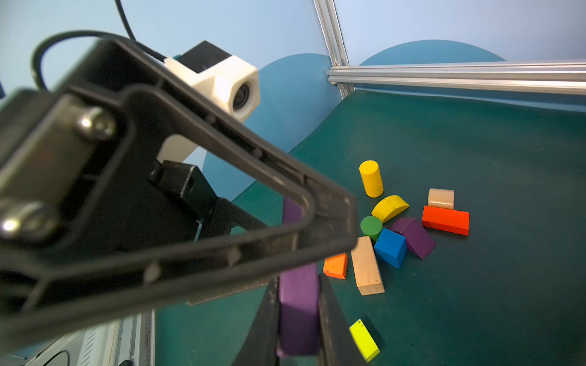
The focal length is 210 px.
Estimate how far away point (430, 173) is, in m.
0.35
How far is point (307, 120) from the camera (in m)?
0.64
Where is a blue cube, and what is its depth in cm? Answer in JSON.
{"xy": [391, 244], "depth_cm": 26.6}
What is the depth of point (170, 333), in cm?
34.9
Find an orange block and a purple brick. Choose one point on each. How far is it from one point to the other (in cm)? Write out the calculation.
Orange block: at (442, 219), depth ≈ 27.8 cm
Purple brick: at (407, 226), depth ≈ 27.4 cm
Gap across the image ≈ 5.0 cm
Depth gap = 27.8 − 27.4 = 0.4 cm
Distance = √(gap across the image² + depth gap²) = √(5.0² + 0.4²) = 5.0 cm
